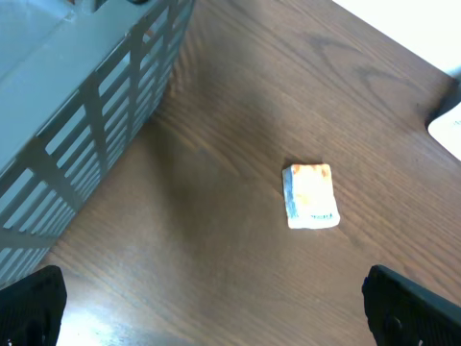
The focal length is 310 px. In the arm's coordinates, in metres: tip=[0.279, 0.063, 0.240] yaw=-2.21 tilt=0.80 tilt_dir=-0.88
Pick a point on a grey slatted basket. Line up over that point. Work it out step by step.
Grey slatted basket: at (3, 176)
Spot straight below the gripper: (153, 278)
Error right in the image ≈ -0.072 m
Error up in the image ≈ 0.037 m
Image right, in the arm's axes = (cos(yaw), sin(yaw)) = (cos(-2.21), sin(-2.21)) = (-0.597, -0.803)
Image up, in the arm's axes = (-sin(yaw), cos(yaw)) = (0.803, -0.597)
Move = error right × image right + error up × image up = -0.072 × (-0.597, -0.803) + 0.037 × (0.803, -0.597) = (0.073, 0.036) m
New position = tip + move = (0.279, 0.063) + (0.073, 0.036) = (0.352, 0.099) m
Length of the move = √(0.073² + 0.036²) = 0.081 m
Lined up already (within 0.02 m)? 0.081 ≥ 0.02, so no
